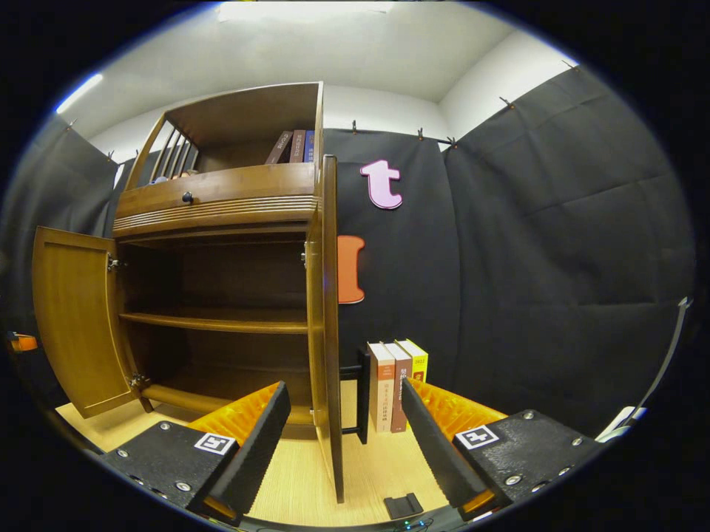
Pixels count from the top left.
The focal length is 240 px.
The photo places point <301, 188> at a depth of 469mm.
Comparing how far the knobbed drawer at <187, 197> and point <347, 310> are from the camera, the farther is point <347, 310>.
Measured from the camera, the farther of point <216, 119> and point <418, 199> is point <418, 199>.
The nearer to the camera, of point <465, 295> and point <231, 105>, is point <231, 105>.
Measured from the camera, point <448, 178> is 1216mm away.
